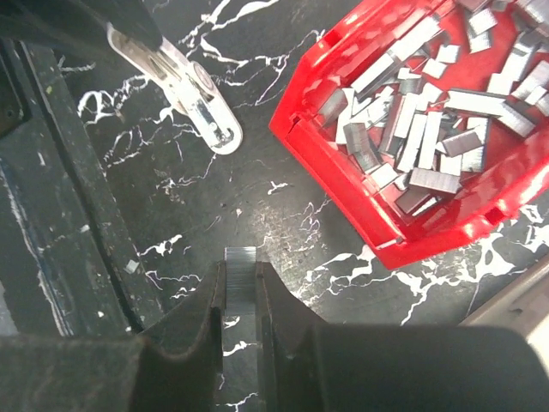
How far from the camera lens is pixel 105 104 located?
303mm

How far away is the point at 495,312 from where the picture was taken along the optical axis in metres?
0.240

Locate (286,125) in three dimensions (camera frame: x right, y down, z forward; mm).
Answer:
(7, -49, 230)

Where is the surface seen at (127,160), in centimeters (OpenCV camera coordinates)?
(-12.3, -3.8, 30.1)

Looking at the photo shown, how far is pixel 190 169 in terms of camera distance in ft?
0.951

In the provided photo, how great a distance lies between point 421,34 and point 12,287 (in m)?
0.400

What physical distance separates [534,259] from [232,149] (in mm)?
213

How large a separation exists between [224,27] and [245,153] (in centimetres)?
9.6

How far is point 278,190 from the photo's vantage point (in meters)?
0.276

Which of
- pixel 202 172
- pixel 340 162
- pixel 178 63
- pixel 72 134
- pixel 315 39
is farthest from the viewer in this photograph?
pixel 72 134

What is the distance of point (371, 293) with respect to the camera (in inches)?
10.47

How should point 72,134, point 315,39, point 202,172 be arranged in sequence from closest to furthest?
point 315,39
point 202,172
point 72,134

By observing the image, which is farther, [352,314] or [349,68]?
[352,314]

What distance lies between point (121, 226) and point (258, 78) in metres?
0.167

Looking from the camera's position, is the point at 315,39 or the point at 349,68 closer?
the point at 349,68

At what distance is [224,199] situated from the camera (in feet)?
0.935

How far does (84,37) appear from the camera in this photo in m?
0.191

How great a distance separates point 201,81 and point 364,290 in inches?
7.28

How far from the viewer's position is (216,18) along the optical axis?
0.913 feet

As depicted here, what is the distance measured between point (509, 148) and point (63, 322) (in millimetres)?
376

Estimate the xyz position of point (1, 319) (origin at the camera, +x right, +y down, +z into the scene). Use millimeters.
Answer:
(-266, 111, 339)

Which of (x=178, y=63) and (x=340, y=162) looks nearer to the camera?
(x=340, y=162)

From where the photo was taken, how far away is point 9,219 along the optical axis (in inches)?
13.02
